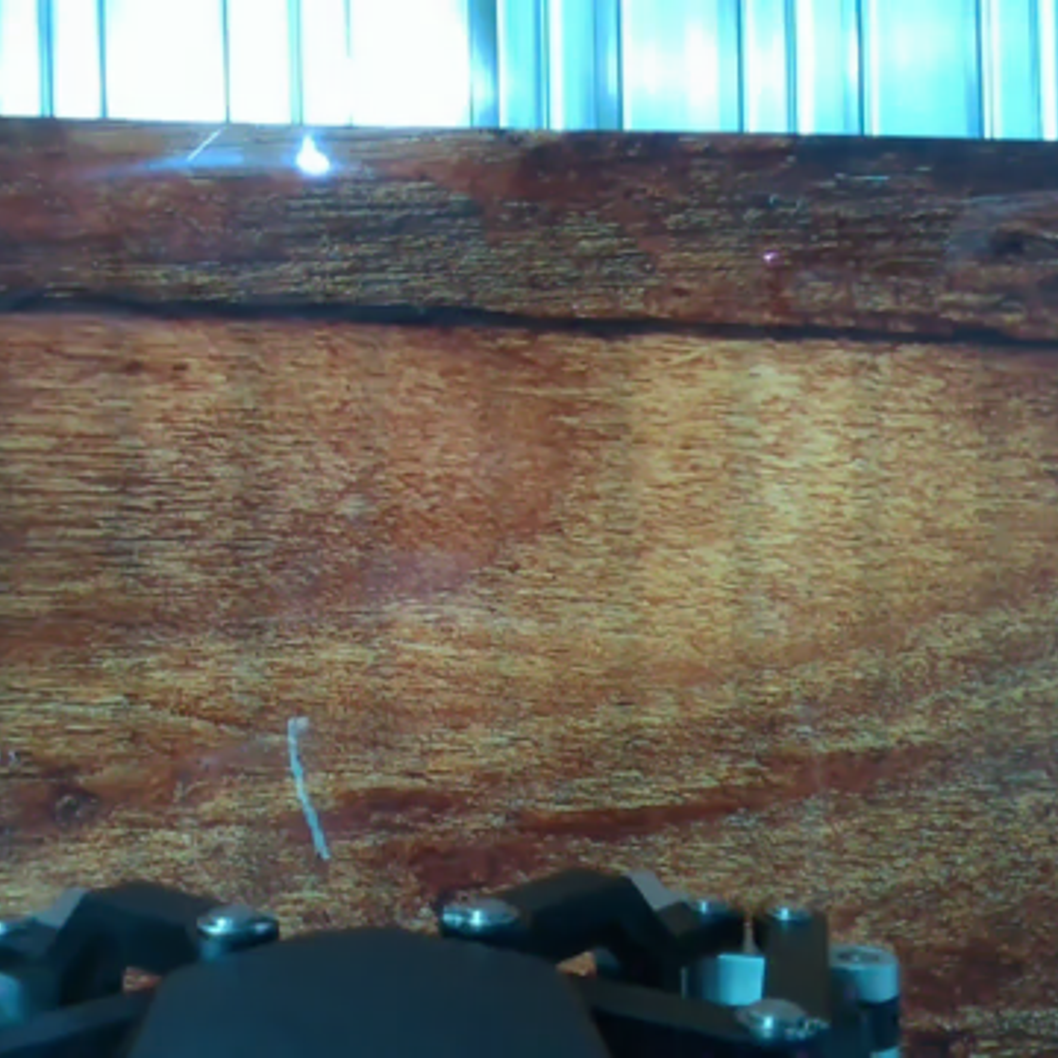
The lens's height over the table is forty-three centimetres.
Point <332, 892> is zero centimetres above the table.
